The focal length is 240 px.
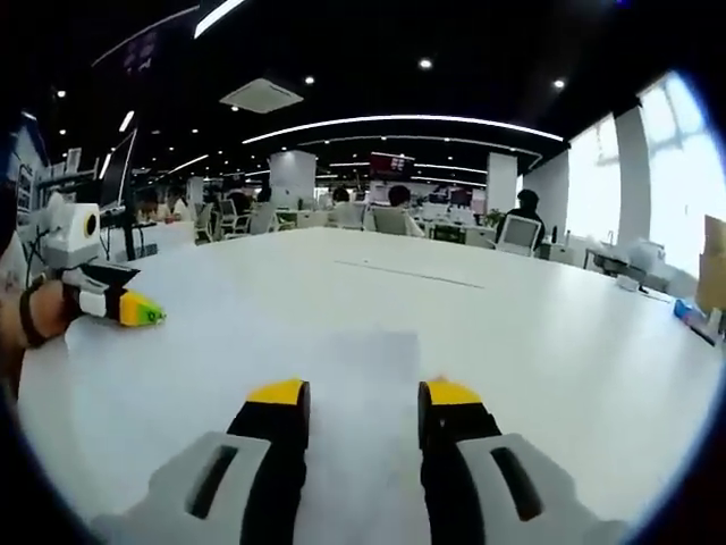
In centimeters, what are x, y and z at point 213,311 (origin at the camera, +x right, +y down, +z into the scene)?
(-16.9, 4.0, 23.0)

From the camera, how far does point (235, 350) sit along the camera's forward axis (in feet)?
0.563

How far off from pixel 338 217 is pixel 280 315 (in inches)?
142.49

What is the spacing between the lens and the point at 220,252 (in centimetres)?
53.0

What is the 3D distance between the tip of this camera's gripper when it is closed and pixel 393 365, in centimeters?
5.0

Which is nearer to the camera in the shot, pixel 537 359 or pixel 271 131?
pixel 537 359

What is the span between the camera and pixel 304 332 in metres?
0.214

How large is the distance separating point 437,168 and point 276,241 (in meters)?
5.576

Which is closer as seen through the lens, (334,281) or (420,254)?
(334,281)

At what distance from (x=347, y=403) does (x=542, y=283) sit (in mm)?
521

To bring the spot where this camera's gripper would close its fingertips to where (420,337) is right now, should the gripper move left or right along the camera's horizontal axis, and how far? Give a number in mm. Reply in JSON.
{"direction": "right", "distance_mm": 42}

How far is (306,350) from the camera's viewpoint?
187mm

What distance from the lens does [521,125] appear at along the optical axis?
2814 millimetres

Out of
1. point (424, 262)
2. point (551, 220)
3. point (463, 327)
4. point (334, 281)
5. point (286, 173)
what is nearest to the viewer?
point (463, 327)

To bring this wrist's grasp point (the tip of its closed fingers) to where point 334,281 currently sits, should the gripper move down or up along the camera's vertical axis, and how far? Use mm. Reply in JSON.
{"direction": "up", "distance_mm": 48}

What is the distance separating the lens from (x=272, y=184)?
17.101ft

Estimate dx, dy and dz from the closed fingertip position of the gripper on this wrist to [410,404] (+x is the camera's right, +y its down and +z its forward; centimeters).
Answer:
(1.8, 2.6, 0.6)

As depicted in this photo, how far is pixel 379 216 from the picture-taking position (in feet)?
7.699

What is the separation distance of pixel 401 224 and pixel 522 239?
1315 millimetres

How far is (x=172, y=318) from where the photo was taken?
0.199 m

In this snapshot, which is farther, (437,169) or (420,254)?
(437,169)

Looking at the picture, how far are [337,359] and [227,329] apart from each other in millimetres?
114

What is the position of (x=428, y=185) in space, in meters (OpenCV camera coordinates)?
(1.582, -2.213, 5.416)

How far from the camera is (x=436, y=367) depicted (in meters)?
0.173

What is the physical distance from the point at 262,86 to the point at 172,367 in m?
3.400

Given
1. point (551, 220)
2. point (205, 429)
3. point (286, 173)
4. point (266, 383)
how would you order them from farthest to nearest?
point (286, 173)
point (551, 220)
point (266, 383)
point (205, 429)

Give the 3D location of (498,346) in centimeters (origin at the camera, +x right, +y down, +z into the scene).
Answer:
(13.1, 6.9, 19.9)
